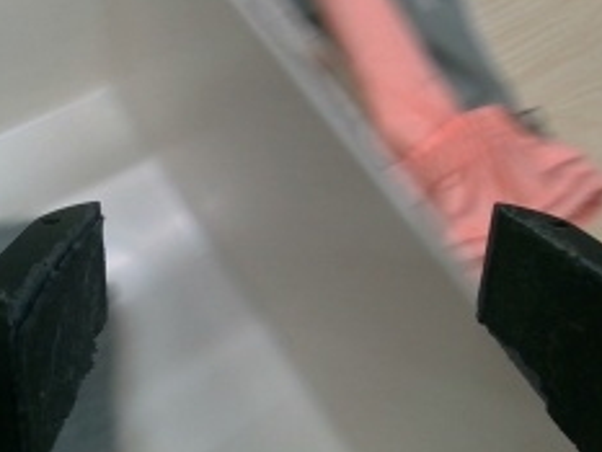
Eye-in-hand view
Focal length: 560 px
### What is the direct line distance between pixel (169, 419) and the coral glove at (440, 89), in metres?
0.192 metres

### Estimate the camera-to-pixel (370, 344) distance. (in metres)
0.188 metres

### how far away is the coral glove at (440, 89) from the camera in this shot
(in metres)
0.271 metres

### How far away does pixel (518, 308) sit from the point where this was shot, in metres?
0.094 metres

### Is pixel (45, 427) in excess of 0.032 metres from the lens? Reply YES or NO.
YES

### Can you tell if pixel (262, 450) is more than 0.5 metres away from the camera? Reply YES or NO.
NO

